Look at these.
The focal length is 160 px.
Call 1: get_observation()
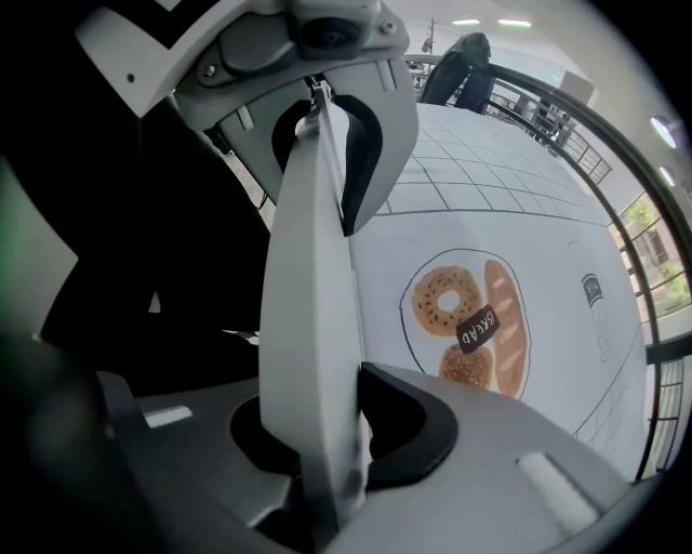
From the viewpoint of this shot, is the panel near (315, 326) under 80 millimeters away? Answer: yes
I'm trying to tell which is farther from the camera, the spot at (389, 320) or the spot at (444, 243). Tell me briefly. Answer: My answer is the spot at (444, 243).
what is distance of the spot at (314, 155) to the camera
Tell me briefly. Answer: Close to 87 millimeters.
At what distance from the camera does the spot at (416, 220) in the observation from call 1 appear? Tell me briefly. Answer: Close to 155 millimeters.
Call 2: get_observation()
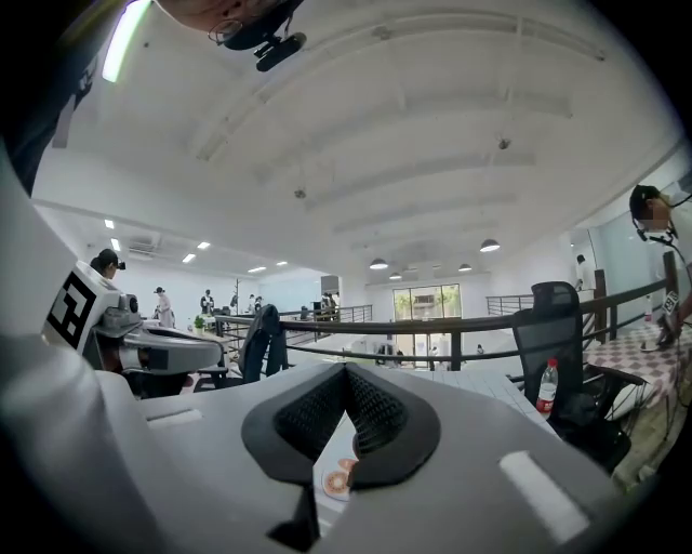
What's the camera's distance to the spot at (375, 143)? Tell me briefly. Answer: That's 2020 millimeters.
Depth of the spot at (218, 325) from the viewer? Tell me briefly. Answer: 1946 millimeters, roughly.
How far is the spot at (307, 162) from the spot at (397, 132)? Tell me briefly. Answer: Roughly 1452 millimeters in a straight line.
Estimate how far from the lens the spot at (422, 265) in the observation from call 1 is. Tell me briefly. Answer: 136 millimeters from the camera.
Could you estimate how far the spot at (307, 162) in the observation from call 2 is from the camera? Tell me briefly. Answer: 2265 millimeters or so.
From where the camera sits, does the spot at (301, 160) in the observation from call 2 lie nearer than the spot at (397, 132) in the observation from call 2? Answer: no
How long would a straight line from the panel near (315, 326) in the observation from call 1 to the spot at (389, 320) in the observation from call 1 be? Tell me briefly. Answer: Roughly 86 millimeters.
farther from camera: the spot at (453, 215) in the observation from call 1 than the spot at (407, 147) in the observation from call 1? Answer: yes
